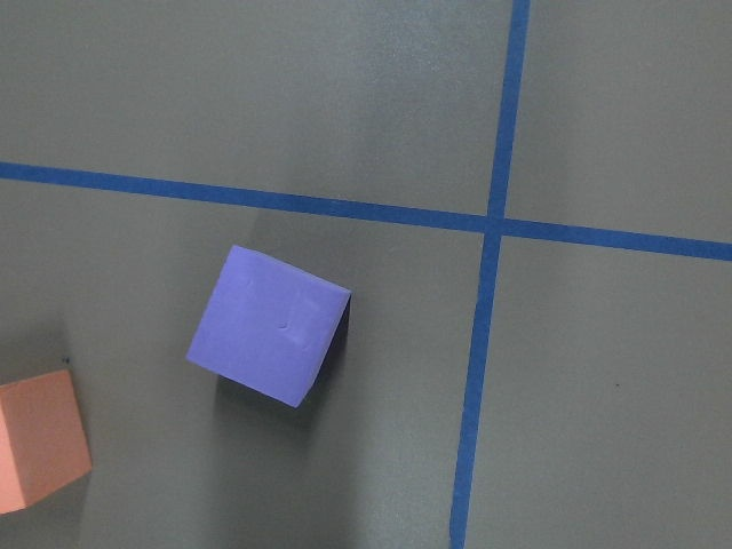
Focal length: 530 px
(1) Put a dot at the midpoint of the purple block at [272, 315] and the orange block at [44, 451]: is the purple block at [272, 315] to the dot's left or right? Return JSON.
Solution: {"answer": "right"}
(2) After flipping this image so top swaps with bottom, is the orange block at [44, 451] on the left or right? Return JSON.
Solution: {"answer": "left"}
